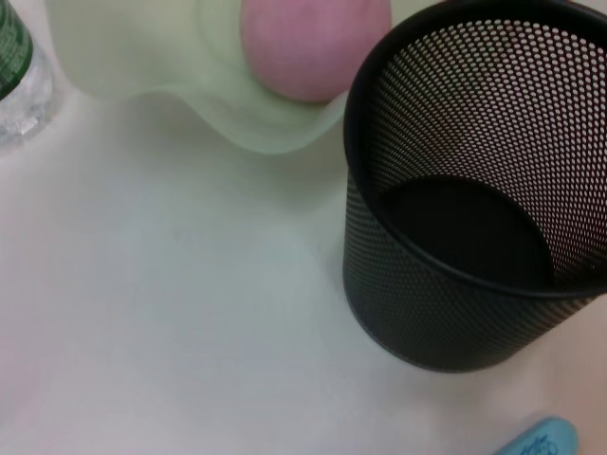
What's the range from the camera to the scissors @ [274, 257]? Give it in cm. scissors not visible
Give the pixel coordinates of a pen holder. [455, 266]
